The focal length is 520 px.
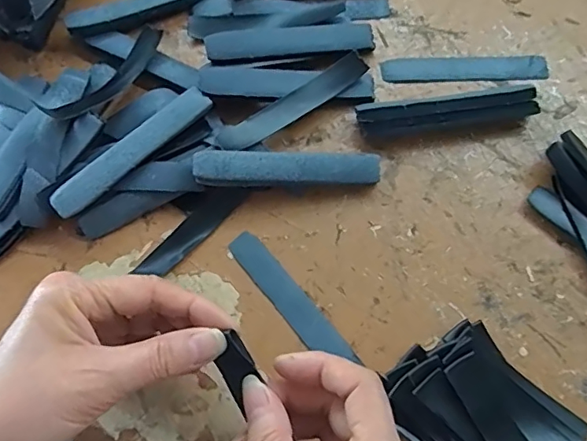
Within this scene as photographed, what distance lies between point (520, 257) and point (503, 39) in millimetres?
164

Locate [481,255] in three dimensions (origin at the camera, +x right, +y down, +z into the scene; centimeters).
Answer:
(11.7, 2.2, 32.4)

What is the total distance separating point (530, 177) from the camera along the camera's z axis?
34.1cm

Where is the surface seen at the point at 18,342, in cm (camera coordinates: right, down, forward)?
(-12.2, 5.4, 22.9)

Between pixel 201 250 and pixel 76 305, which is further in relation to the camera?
pixel 201 250

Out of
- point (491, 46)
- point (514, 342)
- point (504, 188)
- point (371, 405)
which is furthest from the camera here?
point (491, 46)

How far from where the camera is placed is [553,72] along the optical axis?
1.200ft

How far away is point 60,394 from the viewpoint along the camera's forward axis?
21.9 centimetres

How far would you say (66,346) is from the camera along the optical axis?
0.762 feet

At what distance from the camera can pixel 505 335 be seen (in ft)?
1.007

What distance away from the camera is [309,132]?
35.5 cm

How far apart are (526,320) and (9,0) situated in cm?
39.0

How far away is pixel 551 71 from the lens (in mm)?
366

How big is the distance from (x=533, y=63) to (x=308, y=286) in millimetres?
227

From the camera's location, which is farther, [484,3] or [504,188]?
[484,3]

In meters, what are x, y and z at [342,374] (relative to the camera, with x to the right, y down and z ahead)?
(0.022, 0.070, 0.236)

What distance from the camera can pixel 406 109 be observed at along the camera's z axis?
337mm

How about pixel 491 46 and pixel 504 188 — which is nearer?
pixel 504 188

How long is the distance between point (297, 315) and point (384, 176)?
10.8cm

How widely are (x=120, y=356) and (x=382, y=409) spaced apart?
0.119m

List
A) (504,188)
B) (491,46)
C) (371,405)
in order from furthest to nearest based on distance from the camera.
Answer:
(491,46)
(504,188)
(371,405)

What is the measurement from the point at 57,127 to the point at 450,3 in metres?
0.294

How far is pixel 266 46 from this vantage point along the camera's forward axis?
1.166ft
